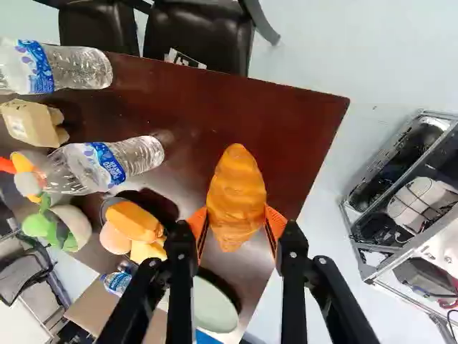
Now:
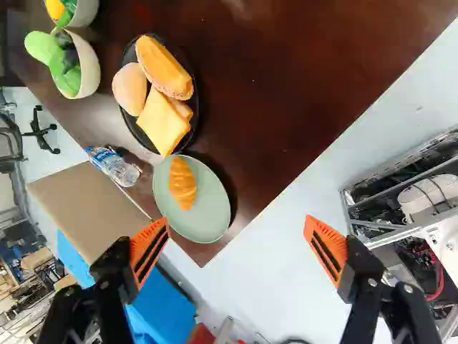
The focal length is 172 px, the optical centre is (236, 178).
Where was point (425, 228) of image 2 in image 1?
[418, 248]
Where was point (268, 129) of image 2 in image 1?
hidden
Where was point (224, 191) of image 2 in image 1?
[221, 292]
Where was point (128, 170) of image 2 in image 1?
hidden
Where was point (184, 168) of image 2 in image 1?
hidden
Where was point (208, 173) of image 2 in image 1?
[202, 279]
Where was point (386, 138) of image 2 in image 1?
[357, 143]
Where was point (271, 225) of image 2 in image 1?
hidden
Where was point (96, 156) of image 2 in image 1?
[110, 286]
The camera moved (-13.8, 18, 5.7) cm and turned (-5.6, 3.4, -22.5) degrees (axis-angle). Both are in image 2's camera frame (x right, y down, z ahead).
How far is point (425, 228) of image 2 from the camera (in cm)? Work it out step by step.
Match in image 1: (418, 248)
Lens distortion: too large to triangulate
Estimated depth ~ 43.8 cm
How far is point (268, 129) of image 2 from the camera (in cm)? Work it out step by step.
Match in image 1: hidden, so can't triangulate
Estimated depth ~ 33.2 cm
